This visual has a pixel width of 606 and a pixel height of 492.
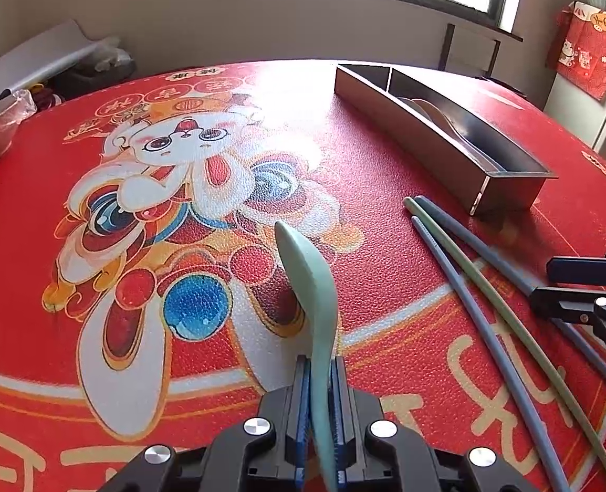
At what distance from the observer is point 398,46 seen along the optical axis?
121.8cm

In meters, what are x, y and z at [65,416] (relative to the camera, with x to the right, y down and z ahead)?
(-0.109, 0.072, 0.101)

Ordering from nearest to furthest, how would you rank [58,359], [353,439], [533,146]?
[353,439]
[58,359]
[533,146]

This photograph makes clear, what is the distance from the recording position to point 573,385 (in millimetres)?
118

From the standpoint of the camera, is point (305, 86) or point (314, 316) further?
point (305, 86)

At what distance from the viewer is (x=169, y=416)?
11.0 centimetres

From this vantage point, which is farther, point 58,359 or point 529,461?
point 58,359

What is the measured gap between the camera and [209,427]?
0.11m

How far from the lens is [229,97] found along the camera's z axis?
0.36 metres

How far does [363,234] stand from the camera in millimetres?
192

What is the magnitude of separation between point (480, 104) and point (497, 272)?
0.43 meters

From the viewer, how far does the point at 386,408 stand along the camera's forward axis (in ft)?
0.38

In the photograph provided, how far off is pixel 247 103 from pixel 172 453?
1.178 ft

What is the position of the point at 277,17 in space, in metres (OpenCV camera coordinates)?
(-0.111, -0.893, 1.023)

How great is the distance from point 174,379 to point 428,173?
23.8 cm

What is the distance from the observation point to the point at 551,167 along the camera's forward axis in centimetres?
31.6

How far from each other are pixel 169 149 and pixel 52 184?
12.1cm

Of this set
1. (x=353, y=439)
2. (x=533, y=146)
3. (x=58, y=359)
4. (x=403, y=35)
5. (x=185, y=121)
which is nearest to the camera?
(x=353, y=439)

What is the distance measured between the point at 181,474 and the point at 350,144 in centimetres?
27.2

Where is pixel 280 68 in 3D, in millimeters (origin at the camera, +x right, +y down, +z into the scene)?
(-41, -299, 484)

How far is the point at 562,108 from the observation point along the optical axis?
1315mm

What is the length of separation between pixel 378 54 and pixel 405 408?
147.5 cm

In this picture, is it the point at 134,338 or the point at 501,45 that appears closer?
the point at 134,338
